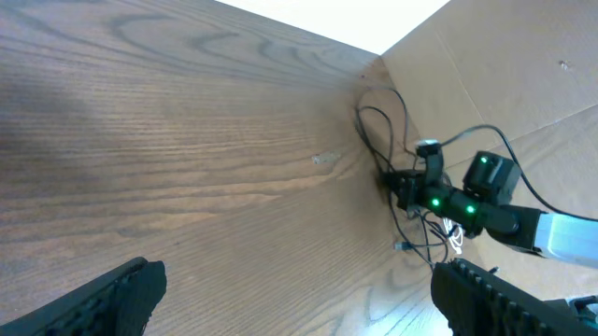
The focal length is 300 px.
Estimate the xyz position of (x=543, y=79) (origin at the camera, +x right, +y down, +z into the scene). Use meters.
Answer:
(0.581, -0.213, 0.720)

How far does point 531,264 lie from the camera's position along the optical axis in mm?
788

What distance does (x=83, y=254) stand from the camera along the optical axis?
0.249 meters

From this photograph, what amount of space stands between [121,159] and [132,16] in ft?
0.667

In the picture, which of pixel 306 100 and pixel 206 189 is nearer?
pixel 206 189

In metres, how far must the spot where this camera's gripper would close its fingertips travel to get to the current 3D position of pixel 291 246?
0.317

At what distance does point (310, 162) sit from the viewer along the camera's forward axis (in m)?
0.507

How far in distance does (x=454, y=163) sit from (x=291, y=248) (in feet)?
2.201

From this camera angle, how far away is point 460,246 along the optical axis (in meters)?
0.791

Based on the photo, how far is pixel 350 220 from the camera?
0.516 metres

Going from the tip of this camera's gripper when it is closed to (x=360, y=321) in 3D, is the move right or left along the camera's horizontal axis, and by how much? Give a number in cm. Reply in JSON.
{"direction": "right", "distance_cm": 8.6}

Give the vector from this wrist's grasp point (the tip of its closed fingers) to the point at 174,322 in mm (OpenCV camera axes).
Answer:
(-115, 107, 179)

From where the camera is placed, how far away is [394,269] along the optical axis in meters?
0.547

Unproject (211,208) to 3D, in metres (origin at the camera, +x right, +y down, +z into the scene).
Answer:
(-0.103, 0.046, 0.348)

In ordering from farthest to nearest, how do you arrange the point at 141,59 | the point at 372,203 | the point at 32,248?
the point at 372,203 > the point at 141,59 > the point at 32,248

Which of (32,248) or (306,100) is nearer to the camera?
(32,248)

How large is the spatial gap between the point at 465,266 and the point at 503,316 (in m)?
0.020

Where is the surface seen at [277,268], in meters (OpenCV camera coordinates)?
(-0.030, 0.124, 0.375)

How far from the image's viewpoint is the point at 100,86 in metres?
0.316

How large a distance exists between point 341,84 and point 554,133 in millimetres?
527

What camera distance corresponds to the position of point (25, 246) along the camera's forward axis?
22.7 centimetres

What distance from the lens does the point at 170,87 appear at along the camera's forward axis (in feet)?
1.235

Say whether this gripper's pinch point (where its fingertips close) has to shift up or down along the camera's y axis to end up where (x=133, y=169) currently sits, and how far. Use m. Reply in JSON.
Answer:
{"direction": "up", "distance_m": 0.033}

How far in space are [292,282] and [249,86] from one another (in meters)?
0.299

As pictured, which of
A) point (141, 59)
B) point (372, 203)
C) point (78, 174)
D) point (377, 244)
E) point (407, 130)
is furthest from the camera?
point (407, 130)

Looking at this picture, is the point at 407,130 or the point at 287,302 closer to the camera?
the point at 287,302

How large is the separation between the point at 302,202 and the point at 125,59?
0.291 m
